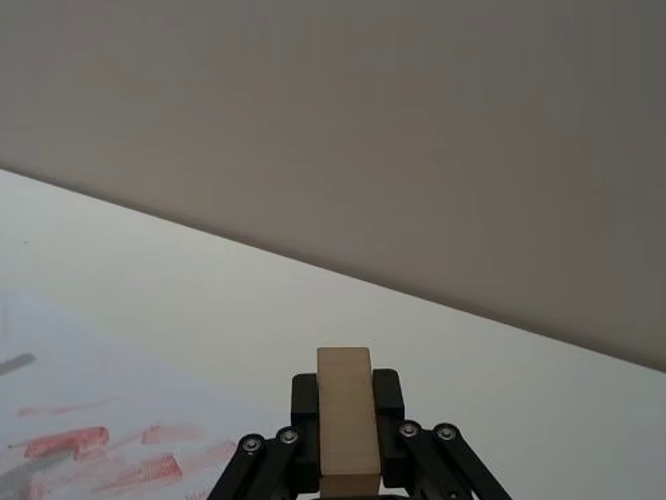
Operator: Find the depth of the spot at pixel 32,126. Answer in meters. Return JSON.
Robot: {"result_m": 0.517}
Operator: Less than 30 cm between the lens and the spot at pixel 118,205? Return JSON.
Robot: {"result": false}
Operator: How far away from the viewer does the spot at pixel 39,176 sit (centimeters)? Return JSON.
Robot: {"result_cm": 54.3}
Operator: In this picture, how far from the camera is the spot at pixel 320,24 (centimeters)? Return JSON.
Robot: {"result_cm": 36.6}
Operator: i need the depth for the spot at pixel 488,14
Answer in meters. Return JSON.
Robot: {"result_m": 0.324}
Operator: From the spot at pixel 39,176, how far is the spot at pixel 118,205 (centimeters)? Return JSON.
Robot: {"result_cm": 10.8}
